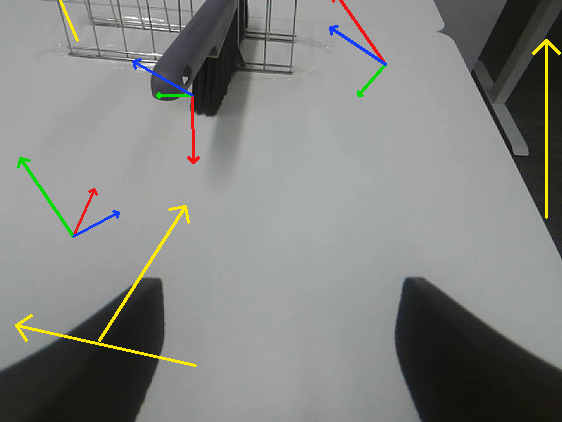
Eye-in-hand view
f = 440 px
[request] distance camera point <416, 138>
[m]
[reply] 0.541
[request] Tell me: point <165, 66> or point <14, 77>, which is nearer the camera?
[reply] point <165, 66>
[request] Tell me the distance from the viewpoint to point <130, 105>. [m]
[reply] 0.541
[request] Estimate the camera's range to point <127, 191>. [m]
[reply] 0.451
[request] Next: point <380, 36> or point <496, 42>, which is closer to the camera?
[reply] point <380, 36>
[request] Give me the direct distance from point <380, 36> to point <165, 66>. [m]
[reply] 0.432
